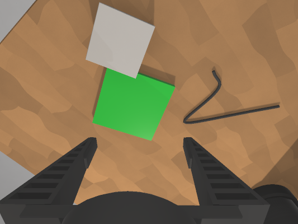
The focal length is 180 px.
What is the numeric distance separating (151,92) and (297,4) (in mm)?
181

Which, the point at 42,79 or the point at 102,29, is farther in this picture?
the point at 42,79

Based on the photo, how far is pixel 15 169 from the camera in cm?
122.8

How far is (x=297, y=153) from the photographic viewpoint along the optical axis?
280 millimetres

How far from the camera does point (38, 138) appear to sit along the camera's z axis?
267 mm

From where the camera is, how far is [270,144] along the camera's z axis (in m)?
0.272

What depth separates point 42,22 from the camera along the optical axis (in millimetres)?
199

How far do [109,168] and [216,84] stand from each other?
0.671ft

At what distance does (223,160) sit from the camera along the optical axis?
0.938 feet

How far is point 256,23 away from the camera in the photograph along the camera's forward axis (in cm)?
19.9

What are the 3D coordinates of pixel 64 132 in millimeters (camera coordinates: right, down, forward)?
(-122, 29, 263)

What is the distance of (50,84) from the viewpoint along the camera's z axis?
23.1cm

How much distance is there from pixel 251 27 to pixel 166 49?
9.6 centimetres

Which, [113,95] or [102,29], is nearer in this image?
[102,29]

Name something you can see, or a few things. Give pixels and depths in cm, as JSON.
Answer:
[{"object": "tile", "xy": [132, 103], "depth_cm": 23.4}, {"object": "cube", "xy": [118, 40], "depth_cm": 16.1}]

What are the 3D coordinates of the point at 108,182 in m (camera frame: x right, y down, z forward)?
(-0.067, 0.117, 0.307)

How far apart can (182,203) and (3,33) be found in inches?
41.56
